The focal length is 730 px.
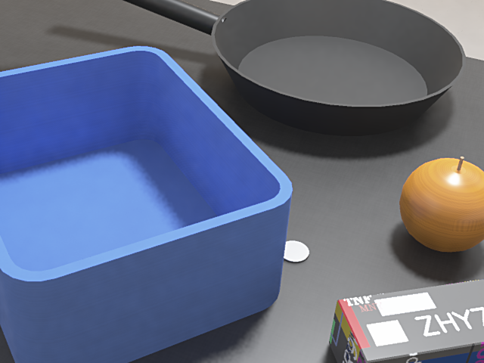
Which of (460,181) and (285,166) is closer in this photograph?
(460,181)

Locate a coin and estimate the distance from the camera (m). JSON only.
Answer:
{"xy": [296, 252], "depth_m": 0.518}

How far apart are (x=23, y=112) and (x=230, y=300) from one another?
0.223 meters

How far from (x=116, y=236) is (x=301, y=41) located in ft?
1.167

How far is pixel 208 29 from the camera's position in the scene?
2.365 feet

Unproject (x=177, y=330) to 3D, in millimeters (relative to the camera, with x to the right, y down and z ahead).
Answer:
(-39, 90, 442)

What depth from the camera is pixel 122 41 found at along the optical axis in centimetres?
76.5

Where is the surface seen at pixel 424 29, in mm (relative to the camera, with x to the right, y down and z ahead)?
(187, -156, 747)

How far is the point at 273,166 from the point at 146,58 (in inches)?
6.81

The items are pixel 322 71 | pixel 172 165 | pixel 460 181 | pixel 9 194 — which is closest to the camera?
pixel 460 181

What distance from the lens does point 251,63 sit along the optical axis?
73.4 centimetres

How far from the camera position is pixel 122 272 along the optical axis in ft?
1.280

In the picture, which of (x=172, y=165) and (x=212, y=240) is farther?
(x=172, y=165)

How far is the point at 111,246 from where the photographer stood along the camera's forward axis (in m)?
0.511

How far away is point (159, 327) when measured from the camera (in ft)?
1.415

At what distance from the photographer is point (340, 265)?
0.512 m

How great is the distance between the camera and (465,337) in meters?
0.414

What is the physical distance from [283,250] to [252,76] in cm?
29.0
